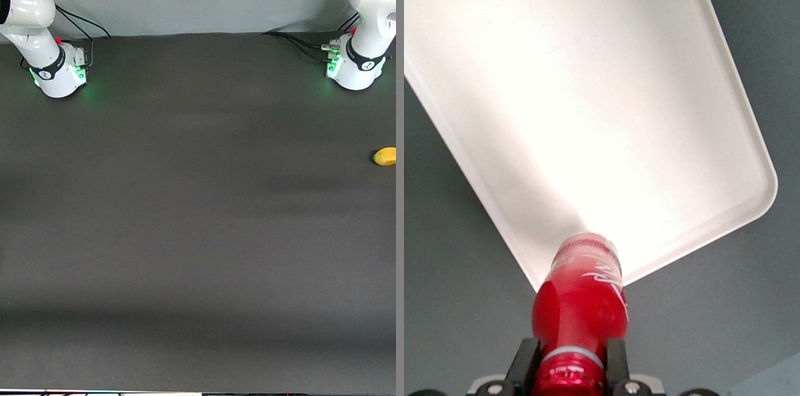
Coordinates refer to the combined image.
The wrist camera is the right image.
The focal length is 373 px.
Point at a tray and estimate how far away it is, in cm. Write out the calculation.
Location: (568, 115)
Endpoints: (457, 161), (720, 26)
Apparent size = sqrt((720 - 457)**2 + (161 - 26)**2) = 296 px
Physical size ~ 26.9 cm
Distance = focal length * physical size / apparent size = 373 * 26.9 / 296 = 33.9 cm
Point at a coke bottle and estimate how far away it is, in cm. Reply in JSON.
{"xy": [577, 308], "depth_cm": 16.0}
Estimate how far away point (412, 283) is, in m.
0.371
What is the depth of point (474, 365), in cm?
40.0
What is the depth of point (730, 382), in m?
0.438
